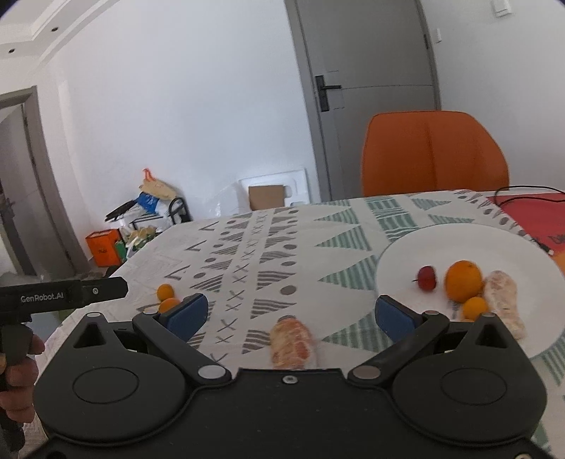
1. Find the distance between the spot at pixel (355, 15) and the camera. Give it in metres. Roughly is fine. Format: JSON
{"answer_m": 1.19}
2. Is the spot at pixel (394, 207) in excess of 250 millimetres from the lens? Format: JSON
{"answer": true}
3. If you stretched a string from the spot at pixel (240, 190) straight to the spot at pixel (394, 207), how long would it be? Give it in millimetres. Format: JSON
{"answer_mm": 1416}
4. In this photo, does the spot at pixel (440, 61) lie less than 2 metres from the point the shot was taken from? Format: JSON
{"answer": true}
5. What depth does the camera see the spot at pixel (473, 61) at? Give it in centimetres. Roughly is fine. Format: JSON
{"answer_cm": 85}
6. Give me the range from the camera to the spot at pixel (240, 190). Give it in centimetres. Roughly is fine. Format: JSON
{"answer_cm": 174}
